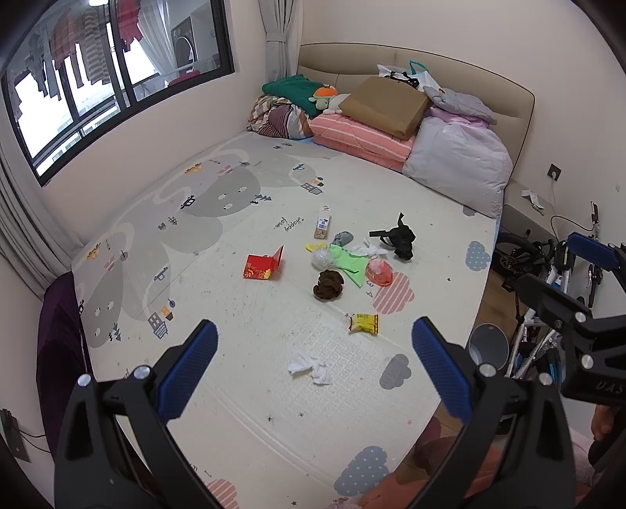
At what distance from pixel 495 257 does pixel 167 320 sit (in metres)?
1.648

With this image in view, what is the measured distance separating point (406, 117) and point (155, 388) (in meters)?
1.183

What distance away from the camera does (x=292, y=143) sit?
1.348m

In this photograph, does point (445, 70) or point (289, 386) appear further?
point (445, 70)

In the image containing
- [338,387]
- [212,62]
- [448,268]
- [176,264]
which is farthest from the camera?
[212,62]

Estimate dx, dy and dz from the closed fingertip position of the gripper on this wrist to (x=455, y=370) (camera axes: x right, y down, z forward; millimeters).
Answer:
(55, 10, -57)

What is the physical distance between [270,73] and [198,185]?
1.056 m

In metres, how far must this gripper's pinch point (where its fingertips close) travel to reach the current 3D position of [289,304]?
0.569

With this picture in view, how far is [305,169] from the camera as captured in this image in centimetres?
112.8

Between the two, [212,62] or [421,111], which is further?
[212,62]

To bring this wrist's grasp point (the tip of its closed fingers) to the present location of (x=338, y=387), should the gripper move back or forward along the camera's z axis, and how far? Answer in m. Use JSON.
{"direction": "forward", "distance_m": 0.397}

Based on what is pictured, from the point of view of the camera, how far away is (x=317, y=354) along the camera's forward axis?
23.07 inches

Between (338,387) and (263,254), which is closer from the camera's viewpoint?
(338,387)

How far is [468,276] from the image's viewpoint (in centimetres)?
69.9

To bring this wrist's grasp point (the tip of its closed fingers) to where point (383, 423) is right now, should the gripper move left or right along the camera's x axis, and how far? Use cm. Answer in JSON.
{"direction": "right", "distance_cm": 16.6}

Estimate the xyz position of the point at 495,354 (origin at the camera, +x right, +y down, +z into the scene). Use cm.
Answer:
(79.8, 44.4, 76.7)

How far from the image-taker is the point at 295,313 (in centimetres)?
66.6

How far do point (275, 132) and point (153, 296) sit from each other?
1.209 meters

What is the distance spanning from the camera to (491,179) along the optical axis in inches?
30.71

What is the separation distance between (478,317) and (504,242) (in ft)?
1.486

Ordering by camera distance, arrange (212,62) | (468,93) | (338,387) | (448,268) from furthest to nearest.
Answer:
(212,62), (468,93), (448,268), (338,387)

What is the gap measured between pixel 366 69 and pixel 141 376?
5.775ft

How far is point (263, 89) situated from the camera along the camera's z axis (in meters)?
1.386

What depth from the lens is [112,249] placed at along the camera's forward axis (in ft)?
2.907

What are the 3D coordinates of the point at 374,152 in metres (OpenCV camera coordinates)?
(0.298, -0.507, 1.094)

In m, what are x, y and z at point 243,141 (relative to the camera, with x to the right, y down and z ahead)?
(-0.474, -0.758, 1.438)

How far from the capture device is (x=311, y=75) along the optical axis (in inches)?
59.19
